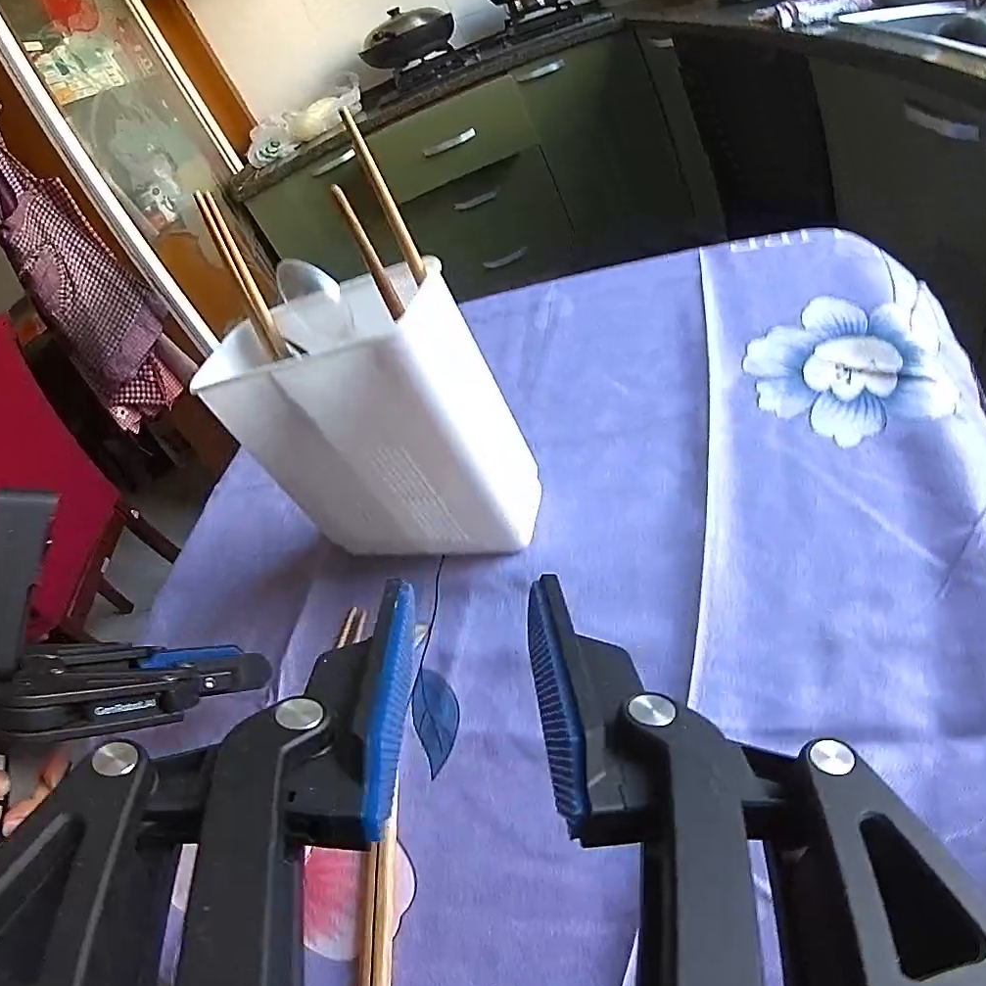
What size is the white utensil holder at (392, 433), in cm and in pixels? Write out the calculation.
Physical size ~ 16.0 cm
Edges: (301, 299), (425, 553)
Size in pixels = sqrt((425 - 301)**2 + (553 - 299)**2) = 283 px
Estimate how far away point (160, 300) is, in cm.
125.1
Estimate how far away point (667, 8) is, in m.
1.218
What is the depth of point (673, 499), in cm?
30.7
